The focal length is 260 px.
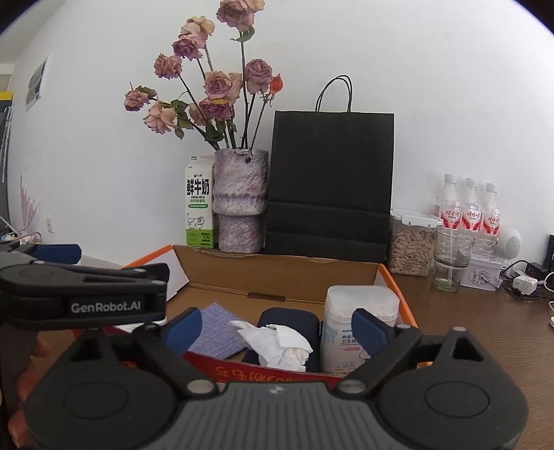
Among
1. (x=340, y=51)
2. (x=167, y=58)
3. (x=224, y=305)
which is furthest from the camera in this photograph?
(x=340, y=51)

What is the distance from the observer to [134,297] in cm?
10.1

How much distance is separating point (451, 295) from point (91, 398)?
51.5 cm

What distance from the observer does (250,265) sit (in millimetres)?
380

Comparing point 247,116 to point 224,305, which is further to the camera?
point 247,116

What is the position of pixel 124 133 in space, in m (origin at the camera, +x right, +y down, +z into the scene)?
(-0.547, -0.418, 0.734)

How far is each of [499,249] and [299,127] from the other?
0.557m

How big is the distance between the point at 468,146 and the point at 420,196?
0.631 feet

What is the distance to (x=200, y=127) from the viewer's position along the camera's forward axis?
52.8 centimetres

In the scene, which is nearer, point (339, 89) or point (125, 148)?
point (339, 89)

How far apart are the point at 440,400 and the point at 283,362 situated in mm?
135

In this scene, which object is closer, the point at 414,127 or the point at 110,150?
the point at 414,127

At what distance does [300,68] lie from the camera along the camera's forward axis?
1.740 feet

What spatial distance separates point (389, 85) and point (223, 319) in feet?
2.010

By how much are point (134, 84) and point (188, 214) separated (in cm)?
58.3

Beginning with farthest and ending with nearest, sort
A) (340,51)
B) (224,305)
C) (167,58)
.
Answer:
(340,51)
(167,58)
(224,305)

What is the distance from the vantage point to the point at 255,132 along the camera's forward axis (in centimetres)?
56.0

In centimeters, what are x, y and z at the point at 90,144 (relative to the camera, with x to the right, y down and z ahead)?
(-78.1, -44.3, 80.0)

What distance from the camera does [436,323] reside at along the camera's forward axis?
31.3 cm

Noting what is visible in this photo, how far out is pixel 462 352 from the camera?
70 mm

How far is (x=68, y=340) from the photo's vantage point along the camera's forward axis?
9.05 inches

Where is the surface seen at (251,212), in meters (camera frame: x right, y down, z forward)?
(-0.057, -0.082, 0.554)

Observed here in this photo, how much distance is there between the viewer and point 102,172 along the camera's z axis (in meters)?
0.809
